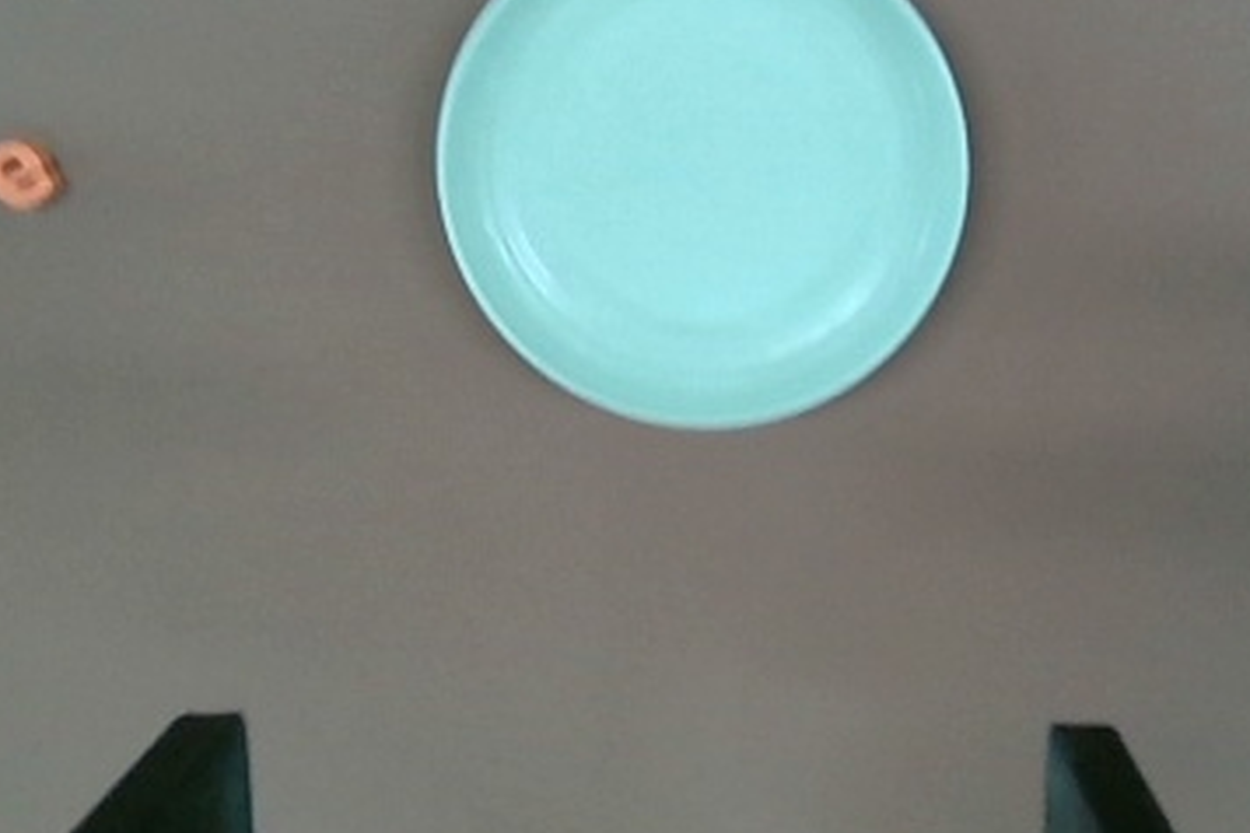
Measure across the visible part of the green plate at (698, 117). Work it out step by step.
Physical size: about 19.9 cm
Edges: (439, 164), (968, 164)
Size in pixels = 968 - 439 = 529 px
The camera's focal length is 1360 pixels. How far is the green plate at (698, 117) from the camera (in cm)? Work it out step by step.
Distance from the camera = focal length * physical size / size in pixels = 1360 * 19.9 / 529 = 51.2 cm
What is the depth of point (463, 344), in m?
0.556
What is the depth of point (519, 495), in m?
0.572
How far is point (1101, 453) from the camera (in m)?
0.555
